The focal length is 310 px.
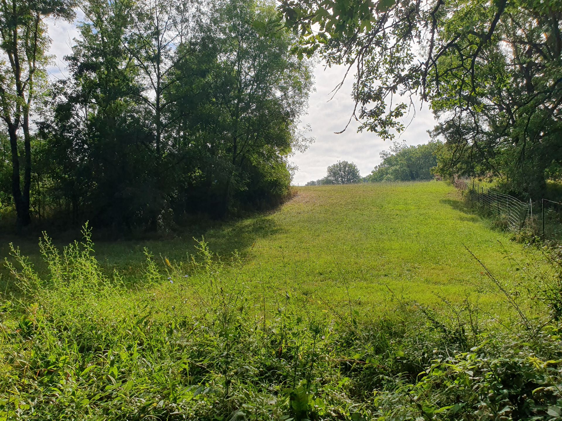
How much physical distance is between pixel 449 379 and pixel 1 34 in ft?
73.1

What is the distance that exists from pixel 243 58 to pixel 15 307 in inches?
791

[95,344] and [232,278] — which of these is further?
[232,278]

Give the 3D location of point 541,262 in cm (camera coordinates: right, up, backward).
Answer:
(484, -96, -572)

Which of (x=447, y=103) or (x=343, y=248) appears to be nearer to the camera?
(x=447, y=103)

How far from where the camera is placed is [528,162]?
491 inches

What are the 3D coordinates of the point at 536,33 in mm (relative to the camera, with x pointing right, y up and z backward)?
(12264, 8511, -14797)

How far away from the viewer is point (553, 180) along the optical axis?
1844 cm

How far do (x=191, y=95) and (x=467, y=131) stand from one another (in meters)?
15.1

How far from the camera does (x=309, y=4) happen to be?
15.6 ft

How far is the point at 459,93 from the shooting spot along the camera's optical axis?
5.54m

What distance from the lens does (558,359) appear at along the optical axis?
222 centimetres

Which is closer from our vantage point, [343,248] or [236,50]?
[343,248]

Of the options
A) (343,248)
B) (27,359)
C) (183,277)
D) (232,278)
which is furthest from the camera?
(343,248)

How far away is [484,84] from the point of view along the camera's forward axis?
27.4 feet

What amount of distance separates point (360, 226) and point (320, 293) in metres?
11.0

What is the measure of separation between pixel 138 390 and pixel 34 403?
740 mm

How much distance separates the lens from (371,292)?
727 cm

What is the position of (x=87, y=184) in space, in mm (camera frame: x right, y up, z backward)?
(-10251, 1387, -16312)

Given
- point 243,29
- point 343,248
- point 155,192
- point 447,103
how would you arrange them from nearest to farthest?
point 447,103 < point 343,248 < point 155,192 < point 243,29

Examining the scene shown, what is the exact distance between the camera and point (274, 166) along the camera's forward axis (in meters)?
25.0

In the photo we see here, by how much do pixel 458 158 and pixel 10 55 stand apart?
21258 mm

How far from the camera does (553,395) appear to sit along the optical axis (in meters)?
1.88
